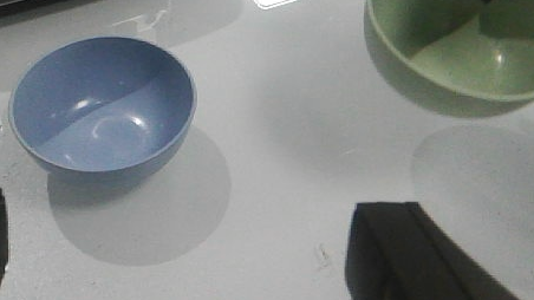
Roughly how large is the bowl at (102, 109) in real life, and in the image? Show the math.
Actual size ~ 13.2 cm
Edge pixels: (10, 110), (194, 110)
Size in pixels = 194 - 10 = 184 px
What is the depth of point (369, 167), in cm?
44.7
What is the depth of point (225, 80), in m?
0.514
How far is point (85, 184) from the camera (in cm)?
39.7
